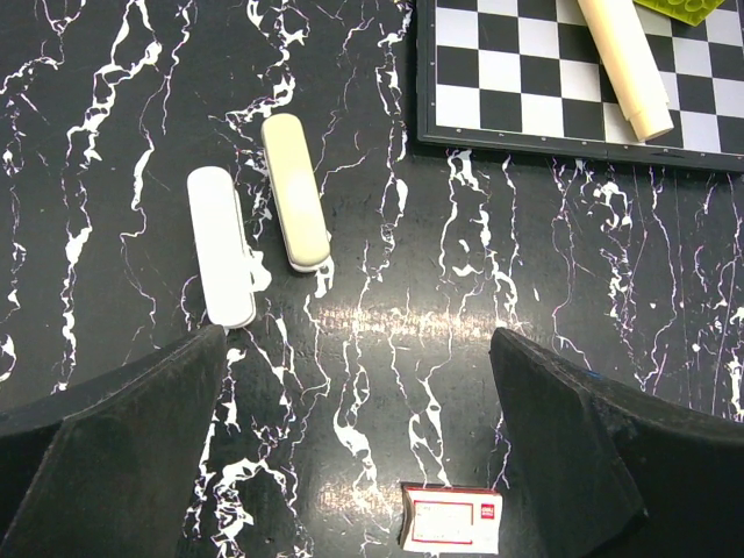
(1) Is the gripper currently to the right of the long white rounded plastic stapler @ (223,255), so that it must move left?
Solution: yep
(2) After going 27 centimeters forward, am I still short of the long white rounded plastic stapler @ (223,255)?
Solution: nope
